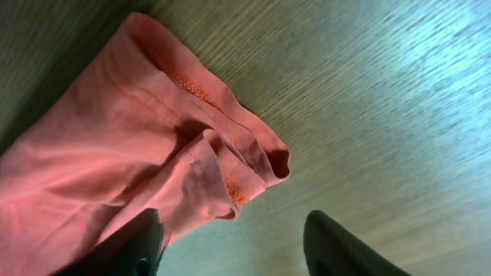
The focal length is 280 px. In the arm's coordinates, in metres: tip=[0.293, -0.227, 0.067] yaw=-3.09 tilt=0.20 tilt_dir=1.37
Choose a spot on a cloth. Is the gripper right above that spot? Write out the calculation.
Cloth: at (147, 140)
Going straight down, the gripper lands at: (238, 109)
Offset right in the picture ≈ -0.051 m
Offset up in the picture ≈ -0.016 m
Picture right, in the arm's axes = (cos(yaw), sin(yaw)) = (cos(-3.09), sin(-3.09)) = (-0.999, -0.052)
Picture up, in the arm's axes = (-sin(yaw), cos(yaw)) = (0.052, -0.999)
Move = offset right × picture right + offset up × picture up = -0.051 × (-0.999, -0.052) + (-0.016) × (0.052, -0.999) = (0.050, 0.019) m
Goal = tip + move = (0.293, -0.227) + (0.050, 0.019) = (0.343, -0.208) m
Length of the move = √(0.050² + 0.019²) = 0.053 m
Lined up (within 0.02 m)? 0.053 ≥ 0.02, so no
